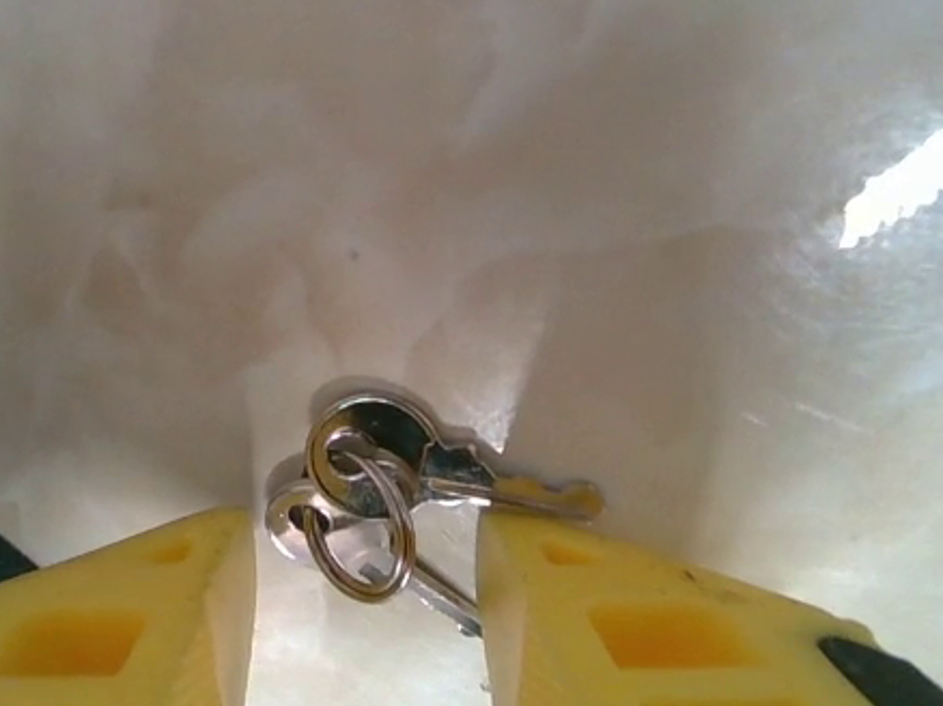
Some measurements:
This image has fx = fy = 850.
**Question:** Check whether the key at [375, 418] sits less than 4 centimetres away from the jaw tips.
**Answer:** Yes

